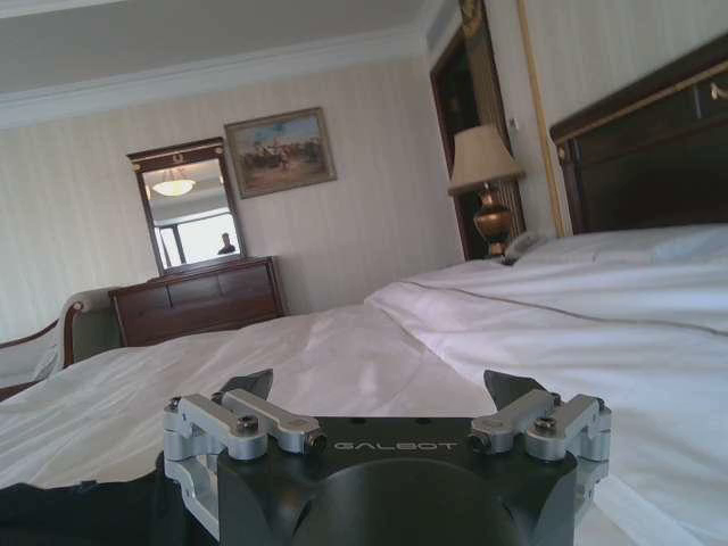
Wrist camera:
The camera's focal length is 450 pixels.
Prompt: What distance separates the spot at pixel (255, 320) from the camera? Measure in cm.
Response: 316.3 cm.

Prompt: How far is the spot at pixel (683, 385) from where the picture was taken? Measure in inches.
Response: 14.4 in.

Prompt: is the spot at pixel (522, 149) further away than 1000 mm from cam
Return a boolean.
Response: True

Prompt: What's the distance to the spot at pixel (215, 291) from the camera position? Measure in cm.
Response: 311.9 cm.

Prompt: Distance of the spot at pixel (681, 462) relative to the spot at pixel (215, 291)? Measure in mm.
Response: 3072 mm.

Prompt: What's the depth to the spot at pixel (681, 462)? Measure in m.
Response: 0.303 m.

